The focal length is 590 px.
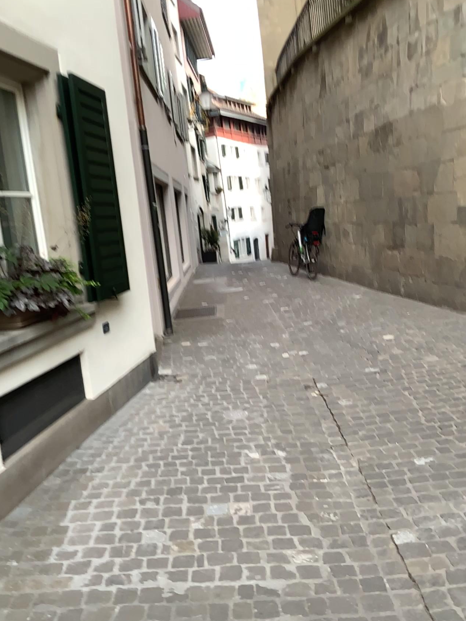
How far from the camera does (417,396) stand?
14.2ft

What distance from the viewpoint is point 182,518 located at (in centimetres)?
287

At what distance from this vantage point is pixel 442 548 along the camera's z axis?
2515 millimetres

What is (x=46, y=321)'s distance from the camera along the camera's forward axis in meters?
3.34

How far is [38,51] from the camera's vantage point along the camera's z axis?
11.8 ft

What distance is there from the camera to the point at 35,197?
343cm

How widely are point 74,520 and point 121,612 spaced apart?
0.75m

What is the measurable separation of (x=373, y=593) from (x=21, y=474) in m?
1.95

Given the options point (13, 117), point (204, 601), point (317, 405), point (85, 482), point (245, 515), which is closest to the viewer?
point (204, 601)

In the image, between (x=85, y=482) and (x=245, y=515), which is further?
(x=85, y=482)

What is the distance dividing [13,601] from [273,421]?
7.10ft

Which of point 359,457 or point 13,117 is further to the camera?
point 13,117

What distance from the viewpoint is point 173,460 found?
3539 millimetres

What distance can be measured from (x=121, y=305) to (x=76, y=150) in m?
1.30

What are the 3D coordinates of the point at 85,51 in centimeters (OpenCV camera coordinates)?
(-111, -195, 442)

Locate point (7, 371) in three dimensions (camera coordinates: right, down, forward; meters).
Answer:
(-1.20, 0.33, 3.13)

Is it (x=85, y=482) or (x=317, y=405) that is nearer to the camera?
(x=85, y=482)

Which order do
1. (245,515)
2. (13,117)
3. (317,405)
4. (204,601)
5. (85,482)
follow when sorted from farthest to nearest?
1. (317,405)
2. (13,117)
3. (85,482)
4. (245,515)
5. (204,601)

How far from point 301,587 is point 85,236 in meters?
2.67

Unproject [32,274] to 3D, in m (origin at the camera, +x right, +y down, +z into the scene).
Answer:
(-1.11, -0.20, 3.25)

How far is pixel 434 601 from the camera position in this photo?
2.22 meters

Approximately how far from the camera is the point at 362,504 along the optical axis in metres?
2.92

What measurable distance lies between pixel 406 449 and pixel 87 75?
3415mm
